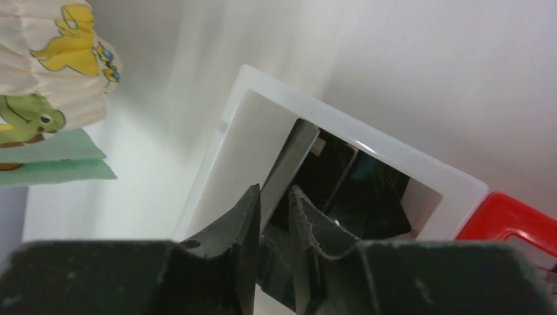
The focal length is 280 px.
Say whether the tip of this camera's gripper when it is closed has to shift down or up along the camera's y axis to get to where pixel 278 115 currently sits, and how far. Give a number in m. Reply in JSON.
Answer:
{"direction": "up", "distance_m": 0.044}

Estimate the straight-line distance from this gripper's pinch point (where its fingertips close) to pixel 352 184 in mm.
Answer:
55

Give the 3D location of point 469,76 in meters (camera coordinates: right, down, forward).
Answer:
(0.109, -0.047, 0.160)

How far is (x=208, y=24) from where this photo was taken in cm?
26.2

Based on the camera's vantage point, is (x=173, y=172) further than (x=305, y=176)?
Yes

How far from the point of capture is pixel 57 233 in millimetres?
420

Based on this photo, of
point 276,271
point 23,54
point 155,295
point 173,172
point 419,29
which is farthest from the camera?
point 173,172

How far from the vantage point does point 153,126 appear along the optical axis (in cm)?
30.4

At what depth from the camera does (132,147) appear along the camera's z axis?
323 mm

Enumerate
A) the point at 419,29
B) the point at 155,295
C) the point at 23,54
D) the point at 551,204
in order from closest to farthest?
the point at 155,295 → the point at 23,54 → the point at 551,204 → the point at 419,29

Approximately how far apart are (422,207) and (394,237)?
0.03 meters

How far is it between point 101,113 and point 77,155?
0.259 feet

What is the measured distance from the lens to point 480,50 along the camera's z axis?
15.8 centimetres

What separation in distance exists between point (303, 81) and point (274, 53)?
0.04 m

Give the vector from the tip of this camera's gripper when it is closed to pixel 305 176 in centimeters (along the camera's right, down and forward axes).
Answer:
(2.0, -0.4, 4.3)

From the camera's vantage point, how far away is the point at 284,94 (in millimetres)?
138

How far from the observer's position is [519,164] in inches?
5.87

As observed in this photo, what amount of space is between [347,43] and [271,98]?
0.09 m

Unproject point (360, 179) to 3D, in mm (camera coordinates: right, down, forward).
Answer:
(51, 13, 173)

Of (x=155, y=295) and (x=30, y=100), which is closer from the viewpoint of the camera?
(x=155, y=295)

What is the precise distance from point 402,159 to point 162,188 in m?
0.25

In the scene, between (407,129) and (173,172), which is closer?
(407,129)

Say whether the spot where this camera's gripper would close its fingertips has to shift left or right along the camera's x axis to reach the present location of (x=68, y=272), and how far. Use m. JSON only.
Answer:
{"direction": "left", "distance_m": 0.022}

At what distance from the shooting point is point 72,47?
13.3cm

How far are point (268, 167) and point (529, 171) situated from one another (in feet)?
0.49

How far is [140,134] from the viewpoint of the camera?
1.036 feet

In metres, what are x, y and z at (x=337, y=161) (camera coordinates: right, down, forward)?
(0.038, 0.002, 0.180)
